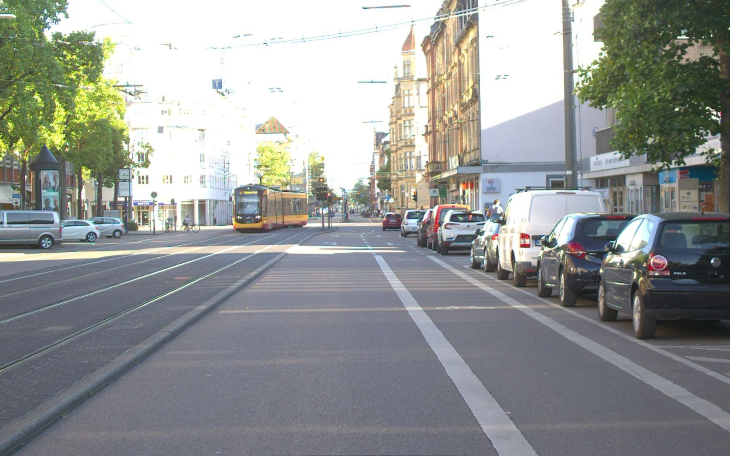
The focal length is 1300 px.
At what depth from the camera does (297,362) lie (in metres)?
13.6

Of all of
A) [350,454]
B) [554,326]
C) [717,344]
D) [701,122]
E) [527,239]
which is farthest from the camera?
[701,122]

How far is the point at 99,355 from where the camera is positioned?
13.8 meters

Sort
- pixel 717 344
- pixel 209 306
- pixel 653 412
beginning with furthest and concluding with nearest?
pixel 209 306, pixel 717 344, pixel 653 412

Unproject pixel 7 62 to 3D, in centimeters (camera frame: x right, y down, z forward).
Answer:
(-1728, -779, 6343)

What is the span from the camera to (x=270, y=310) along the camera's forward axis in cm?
2028

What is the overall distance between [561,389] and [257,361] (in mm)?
3641

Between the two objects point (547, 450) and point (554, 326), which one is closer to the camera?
point (547, 450)

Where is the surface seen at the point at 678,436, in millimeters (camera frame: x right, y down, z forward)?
(2208, 1480, 9105)

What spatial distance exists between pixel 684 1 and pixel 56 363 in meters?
19.8

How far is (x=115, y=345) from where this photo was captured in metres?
14.8

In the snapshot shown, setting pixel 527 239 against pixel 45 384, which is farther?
pixel 527 239

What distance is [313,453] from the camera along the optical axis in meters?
8.60

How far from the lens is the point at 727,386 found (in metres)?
11.5

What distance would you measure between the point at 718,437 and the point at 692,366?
13.1 feet

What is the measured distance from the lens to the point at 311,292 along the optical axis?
2434 cm

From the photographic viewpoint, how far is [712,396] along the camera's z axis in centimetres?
1093

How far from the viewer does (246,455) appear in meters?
8.52

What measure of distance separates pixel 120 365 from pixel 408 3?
105ft

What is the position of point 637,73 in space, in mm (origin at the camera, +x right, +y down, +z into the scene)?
(7027, -3797, 33295)

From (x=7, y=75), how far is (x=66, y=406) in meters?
56.2

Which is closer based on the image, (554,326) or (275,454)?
(275,454)

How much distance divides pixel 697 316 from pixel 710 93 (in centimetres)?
1751
